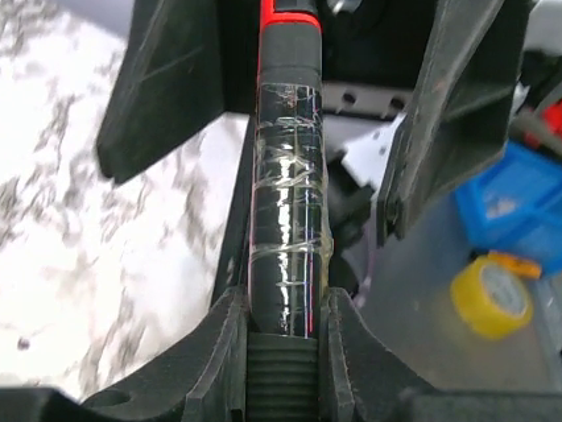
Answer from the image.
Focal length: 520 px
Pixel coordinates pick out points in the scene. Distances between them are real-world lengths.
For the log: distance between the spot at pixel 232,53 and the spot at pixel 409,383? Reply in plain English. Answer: 16.9 centimetres or so.
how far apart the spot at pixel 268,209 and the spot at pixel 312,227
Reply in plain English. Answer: Just about 1.1 centimetres.
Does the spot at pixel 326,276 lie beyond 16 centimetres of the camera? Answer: no
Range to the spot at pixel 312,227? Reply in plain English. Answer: About 12.2 centimetres.
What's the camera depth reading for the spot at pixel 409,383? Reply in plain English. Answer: 7.8 centimetres or so.
